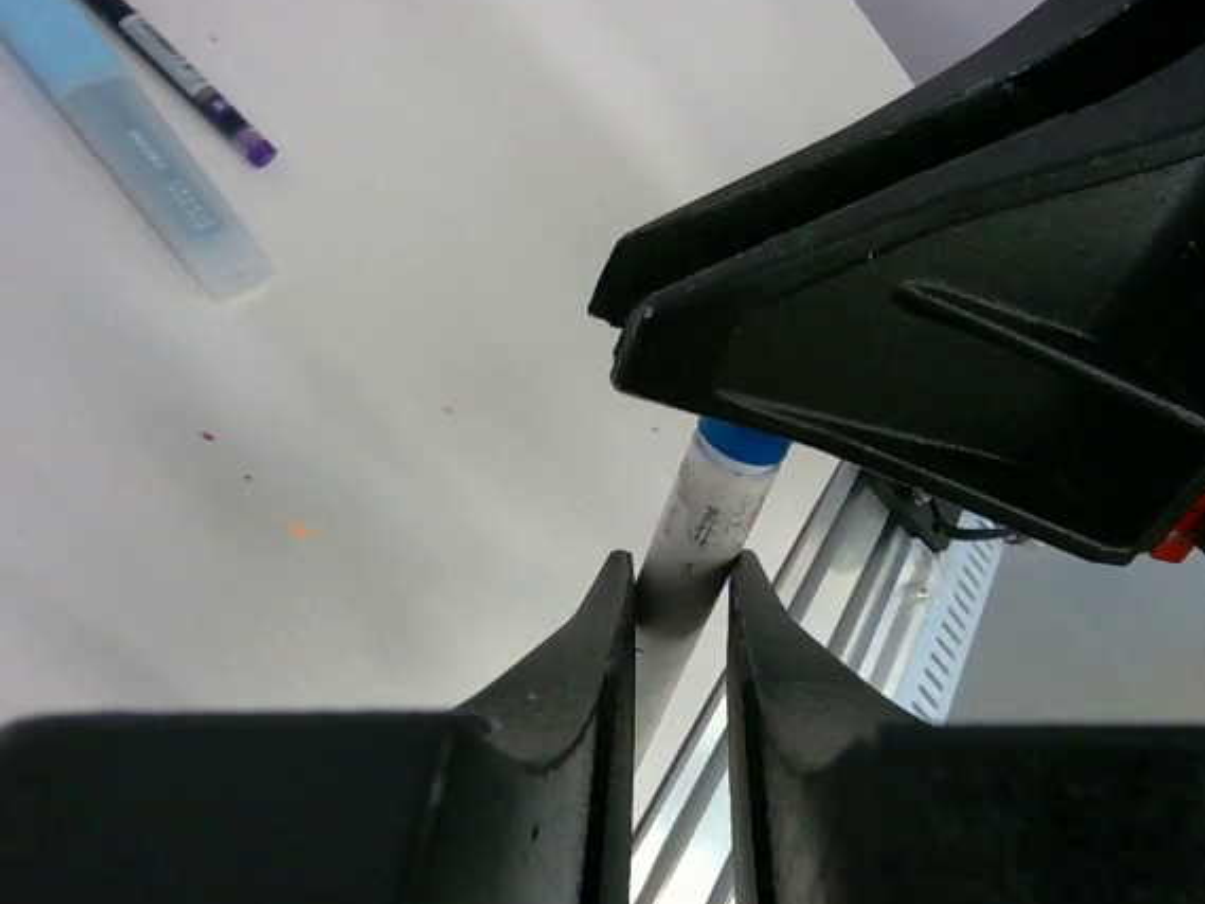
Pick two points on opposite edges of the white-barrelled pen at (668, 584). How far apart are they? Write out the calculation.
True size ≈ 1.3 cm
Opposite edges: (640, 572), (712, 603)
Size in the image = √((712 - 640)² + (603 - 572)²) = 78 px
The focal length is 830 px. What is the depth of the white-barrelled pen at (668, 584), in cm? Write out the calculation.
Distance from the camera = focal length × true size / size in the image = 830 × 1.3 / 78 = 13.8 cm
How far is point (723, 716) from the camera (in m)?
0.354
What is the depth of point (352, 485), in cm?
28.6
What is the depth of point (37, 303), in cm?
24.3
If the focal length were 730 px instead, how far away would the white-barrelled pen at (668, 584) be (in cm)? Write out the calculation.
Distance from the camera = focal length × true size / size in the image = 730 × 1.3 / 78 = 12.2 cm
